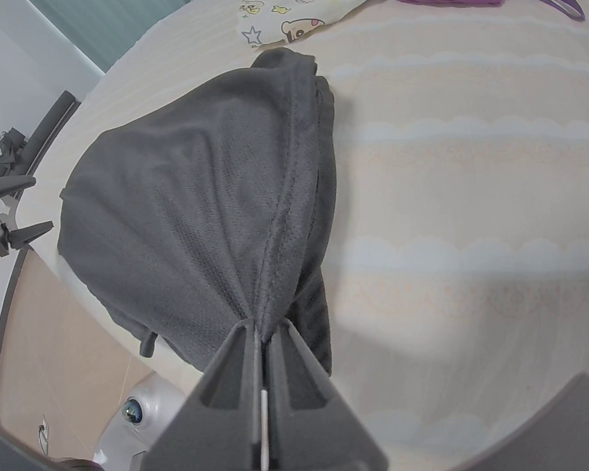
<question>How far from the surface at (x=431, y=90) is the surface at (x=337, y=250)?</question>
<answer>12.8 centimetres</answer>
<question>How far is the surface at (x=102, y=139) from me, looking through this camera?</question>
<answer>19.5 centimetres</answer>
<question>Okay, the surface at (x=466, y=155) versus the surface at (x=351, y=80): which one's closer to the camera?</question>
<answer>The surface at (x=466, y=155)</answer>
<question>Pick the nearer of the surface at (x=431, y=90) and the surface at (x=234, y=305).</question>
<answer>The surface at (x=234, y=305)</answer>
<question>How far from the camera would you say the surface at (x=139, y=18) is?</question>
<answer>108.0 centimetres</answer>
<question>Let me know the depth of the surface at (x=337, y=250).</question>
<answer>11.9 centimetres</answer>
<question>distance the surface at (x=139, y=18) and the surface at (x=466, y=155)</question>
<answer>234.9 centimetres</answer>
